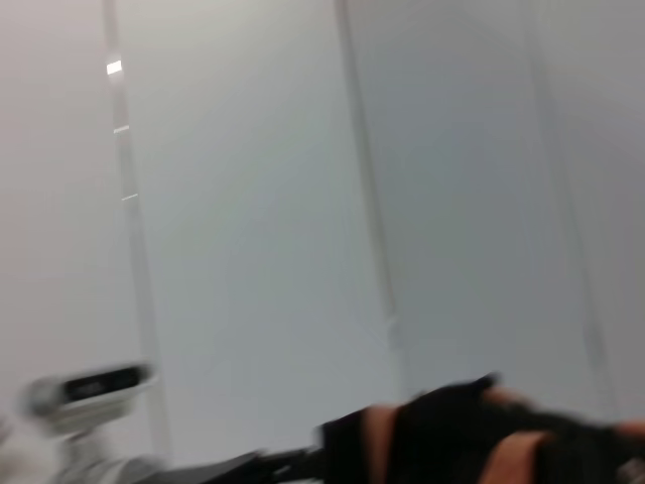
The camera depth at the surface at (562, 33) is 64.7 cm.
The surface at (523, 72) appears at a camera distance of 67.7 cm.
A string stretched from the surface at (423, 244) to the surface at (562, 33) would measure 27.6 cm.
In this image, the depth of the surface at (74, 319) is roughly 79.2 cm.
Relative to the camera, the surface at (267, 78) sits at a depth of 81.9 cm.
The additional distance from the camera to the surface at (303, 39), beyond the surface at (486, 245), is 11.6 cm.
The range from the camera to the surface at (423, 244) is 75.1 cm.
